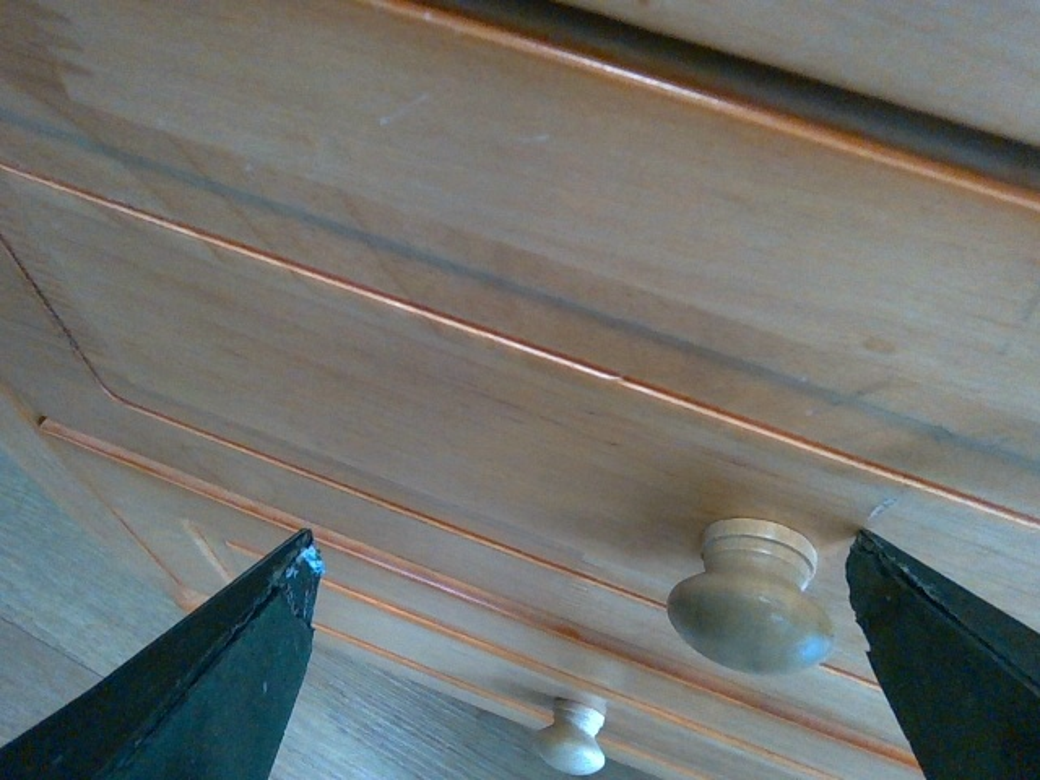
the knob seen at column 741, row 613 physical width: 2 centimetres
